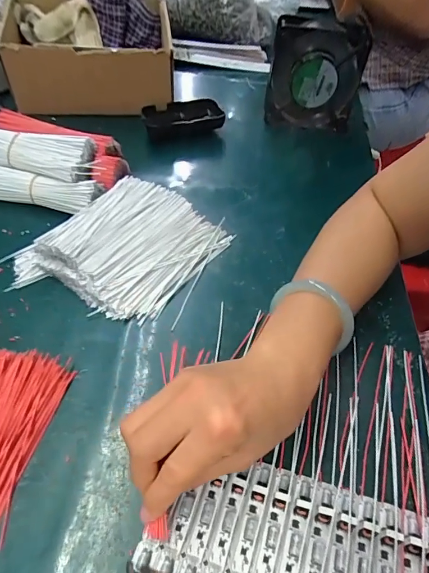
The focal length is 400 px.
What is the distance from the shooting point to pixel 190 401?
221 millimetres

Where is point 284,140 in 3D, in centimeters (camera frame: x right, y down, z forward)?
(10.1, -19.9, 61.4)

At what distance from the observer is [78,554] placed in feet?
0.740

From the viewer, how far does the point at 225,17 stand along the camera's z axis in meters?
0.746

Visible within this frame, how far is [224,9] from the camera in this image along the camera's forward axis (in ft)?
2.432

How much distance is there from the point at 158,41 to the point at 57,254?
436 millimetres

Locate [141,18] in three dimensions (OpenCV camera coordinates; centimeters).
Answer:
(-10.5, -37.0, 63.6)

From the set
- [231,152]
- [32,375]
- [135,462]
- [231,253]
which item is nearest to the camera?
[135,462]

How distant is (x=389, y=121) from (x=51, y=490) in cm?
103.9

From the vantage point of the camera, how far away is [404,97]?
3.175 feet

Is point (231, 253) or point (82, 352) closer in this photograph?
point (82, 352)

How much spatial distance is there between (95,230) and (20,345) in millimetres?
131

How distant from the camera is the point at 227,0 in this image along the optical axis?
735mm

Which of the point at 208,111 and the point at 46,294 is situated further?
the point at 208,111

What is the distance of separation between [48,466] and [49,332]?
123mm

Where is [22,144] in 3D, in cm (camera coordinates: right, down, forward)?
(-21.4, -14.7, 47.0)

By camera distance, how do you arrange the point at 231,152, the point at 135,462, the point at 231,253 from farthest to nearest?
the point at 231,152
the point at 231,253
the point at 135,462

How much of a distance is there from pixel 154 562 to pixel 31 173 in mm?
405

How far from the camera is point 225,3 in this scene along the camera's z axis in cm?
73.6

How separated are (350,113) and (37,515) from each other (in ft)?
1.991

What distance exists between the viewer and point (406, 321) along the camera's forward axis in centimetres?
37.6

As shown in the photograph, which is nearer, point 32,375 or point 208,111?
point 32,375

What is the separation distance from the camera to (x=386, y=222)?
356 millimetres
